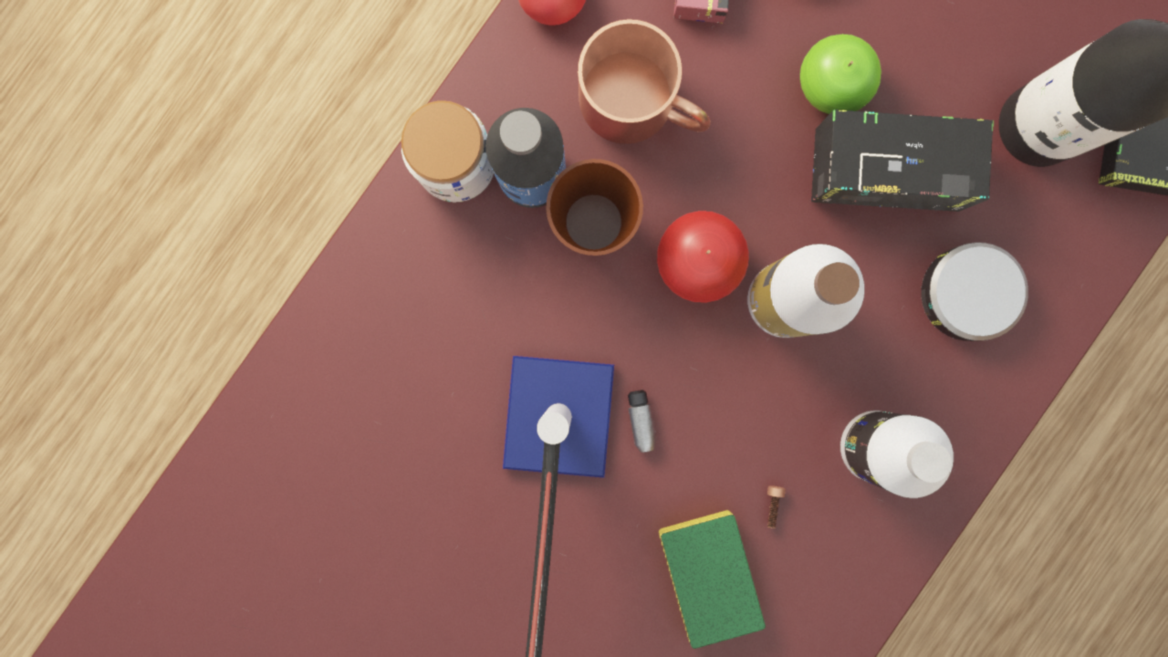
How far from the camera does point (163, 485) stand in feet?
3.227

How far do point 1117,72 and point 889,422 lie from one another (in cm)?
30.7

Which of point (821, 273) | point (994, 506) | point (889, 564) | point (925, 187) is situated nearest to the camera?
point (821, 273)

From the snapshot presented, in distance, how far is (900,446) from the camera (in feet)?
2.805

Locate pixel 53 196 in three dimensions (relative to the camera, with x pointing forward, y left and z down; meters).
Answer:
(1.615, 0.777, -0.193)

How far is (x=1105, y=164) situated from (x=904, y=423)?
32.6cm

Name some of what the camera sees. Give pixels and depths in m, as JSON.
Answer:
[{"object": "bottle", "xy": [807, 293], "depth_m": 0.812}, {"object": "plug", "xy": [641, 421], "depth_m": 0.965}]

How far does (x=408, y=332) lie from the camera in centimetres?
98.8

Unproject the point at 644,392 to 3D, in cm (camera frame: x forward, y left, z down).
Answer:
(97.0, -5.3, 5.7)

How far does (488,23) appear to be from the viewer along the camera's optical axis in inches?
39.22

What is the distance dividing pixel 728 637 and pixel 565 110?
19.09 inches

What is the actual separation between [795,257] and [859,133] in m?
0.150

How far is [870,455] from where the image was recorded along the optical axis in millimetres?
880

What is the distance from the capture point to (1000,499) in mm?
1600

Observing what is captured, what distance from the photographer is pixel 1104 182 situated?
0.979m

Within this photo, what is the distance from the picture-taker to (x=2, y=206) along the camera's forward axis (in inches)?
63.55

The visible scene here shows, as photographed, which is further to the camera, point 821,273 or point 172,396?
point 172,396

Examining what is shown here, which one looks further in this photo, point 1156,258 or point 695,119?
point 1156,258
